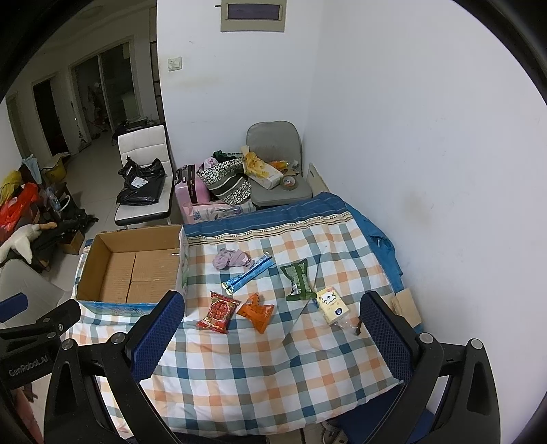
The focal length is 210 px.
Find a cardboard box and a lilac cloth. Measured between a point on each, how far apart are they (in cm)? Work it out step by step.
Cardboard box: at (132, 267), depth ≈ 58.1 cm
Lilac cloth: at (226, 258), depth ≈ 59.8 cm
Offset in the image plane ≈ 33.6 cm
Depth offset = 59.8 - 58.1 = 1.7 cm
Total distance = √(offset in the image plane² + depth offset²) = √(33.6² + 1.7²) = 33.6 cm
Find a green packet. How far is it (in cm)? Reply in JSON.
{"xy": [297, 270], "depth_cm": 58.0}
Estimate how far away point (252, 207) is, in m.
1.39
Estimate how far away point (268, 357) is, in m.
0.46
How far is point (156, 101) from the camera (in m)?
2.96
